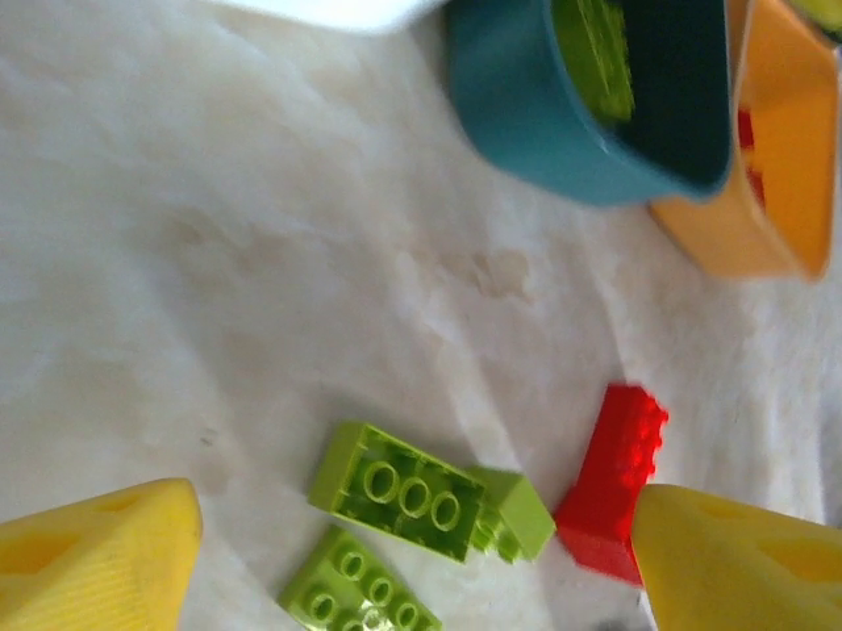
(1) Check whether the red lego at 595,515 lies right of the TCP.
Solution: yes
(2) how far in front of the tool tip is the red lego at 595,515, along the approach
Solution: 0.111 metres
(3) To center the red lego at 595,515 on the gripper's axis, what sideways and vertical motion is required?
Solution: 0.086 metres right; 0.120 metres down
